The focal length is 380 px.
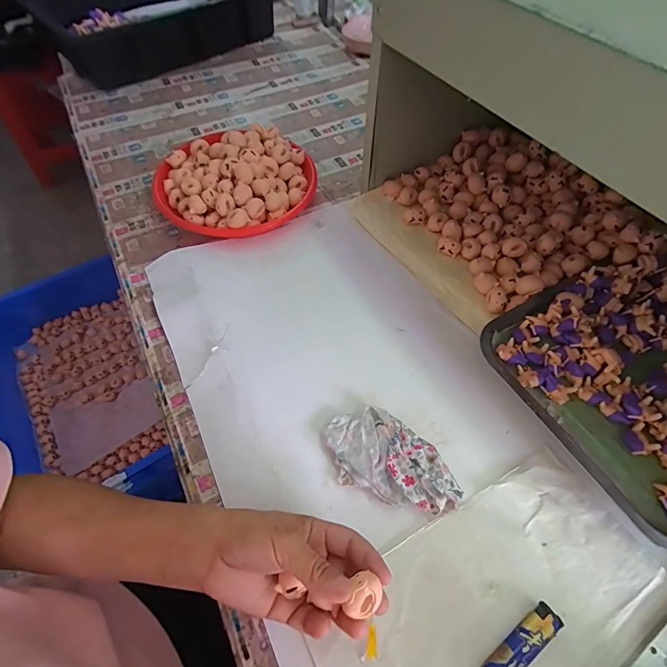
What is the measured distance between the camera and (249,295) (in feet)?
1.542

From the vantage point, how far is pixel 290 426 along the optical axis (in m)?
0.389

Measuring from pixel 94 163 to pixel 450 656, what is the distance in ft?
2.696

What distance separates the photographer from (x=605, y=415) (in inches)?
15.16

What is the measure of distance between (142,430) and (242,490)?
68.0 cm

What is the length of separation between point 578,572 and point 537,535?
0.039m

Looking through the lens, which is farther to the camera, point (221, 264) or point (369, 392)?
point (221, 264)

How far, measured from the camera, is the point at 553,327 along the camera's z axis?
0.427 m

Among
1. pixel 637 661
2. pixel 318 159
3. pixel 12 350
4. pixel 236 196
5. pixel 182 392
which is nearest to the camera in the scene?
pixel 637 661

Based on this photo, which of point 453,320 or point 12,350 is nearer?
point 453,320

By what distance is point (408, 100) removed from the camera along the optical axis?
497 millimetres

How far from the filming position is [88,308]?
1114 mm

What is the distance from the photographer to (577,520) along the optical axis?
1.134ft

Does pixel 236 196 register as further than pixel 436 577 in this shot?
Yes

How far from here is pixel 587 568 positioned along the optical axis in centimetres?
32.7

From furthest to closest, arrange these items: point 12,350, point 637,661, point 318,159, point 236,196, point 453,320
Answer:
point 12,350 > point 318,159 > point 236,196 > point 453,320 > point 637,661

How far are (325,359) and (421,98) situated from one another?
14.96 inches

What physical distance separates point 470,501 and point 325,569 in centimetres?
16.1

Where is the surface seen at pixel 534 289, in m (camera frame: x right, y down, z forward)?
(0.238, -0.052, 0.445)

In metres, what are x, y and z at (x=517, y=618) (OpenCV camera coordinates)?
(0.149, 0.230, 0.304)

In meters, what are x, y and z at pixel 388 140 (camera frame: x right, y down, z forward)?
(0.075, -0.265, 0.517)

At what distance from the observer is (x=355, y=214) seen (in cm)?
55.9
